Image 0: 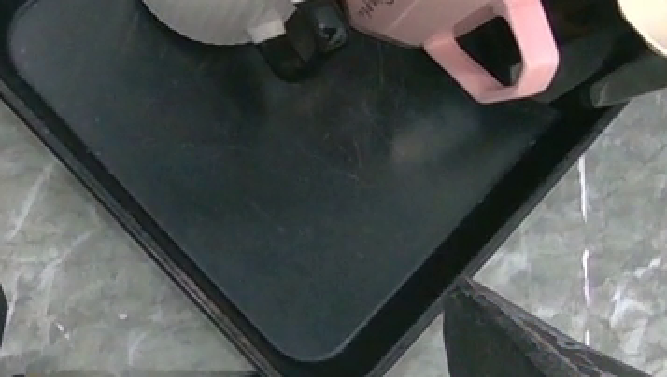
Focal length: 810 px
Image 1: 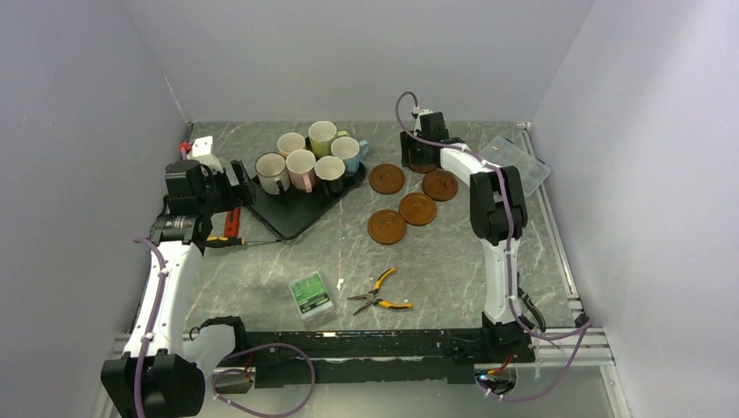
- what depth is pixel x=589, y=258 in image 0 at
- 42.2 cm
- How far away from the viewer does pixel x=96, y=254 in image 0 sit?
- 34.3 cm
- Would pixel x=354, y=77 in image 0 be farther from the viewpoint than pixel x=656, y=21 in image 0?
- yes
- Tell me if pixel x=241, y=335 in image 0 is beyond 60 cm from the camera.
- no
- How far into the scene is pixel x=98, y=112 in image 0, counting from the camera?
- 35.0 cm
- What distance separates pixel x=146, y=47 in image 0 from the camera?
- 36.2 cm
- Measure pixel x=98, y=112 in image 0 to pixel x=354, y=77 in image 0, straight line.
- 12.4 cm
